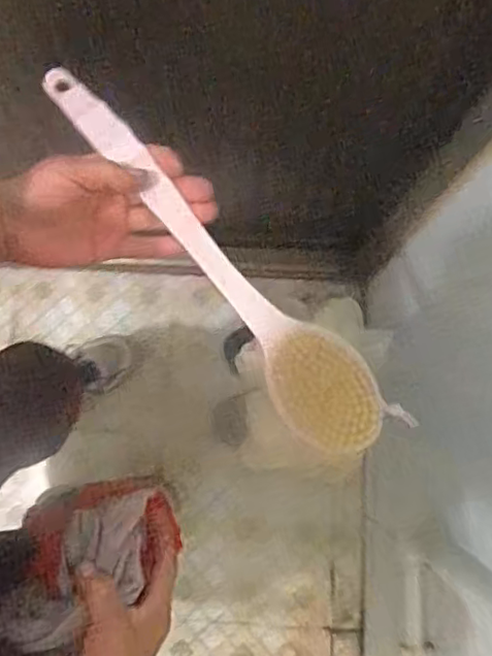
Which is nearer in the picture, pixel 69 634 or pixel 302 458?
pixel 69 634

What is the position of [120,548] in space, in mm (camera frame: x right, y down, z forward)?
(-90, 156, 464)

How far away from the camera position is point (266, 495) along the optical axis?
116.6cm

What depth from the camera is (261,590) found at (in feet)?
3.824

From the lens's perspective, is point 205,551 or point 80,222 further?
point 205,551

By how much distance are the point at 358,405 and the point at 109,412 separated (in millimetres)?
880

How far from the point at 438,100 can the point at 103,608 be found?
1.453 ft

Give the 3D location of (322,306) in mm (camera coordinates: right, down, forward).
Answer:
(52, -15, 432)

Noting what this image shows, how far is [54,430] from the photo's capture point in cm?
79.3

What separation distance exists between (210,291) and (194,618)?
0.582 m

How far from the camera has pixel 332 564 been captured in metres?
1.166

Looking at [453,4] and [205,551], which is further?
[205,551]

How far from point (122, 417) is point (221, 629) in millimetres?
410

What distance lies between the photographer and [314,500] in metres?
1.154

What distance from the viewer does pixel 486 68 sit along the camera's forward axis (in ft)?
1.467

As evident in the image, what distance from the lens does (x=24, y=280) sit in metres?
1.251

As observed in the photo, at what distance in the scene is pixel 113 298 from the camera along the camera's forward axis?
123.2cm

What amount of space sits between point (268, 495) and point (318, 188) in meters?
0.728

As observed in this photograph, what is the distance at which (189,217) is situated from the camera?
1.385 ft

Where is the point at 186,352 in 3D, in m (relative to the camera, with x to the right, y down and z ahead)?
(-0.116, 0.045, 1.219)

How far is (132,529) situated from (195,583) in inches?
29.68
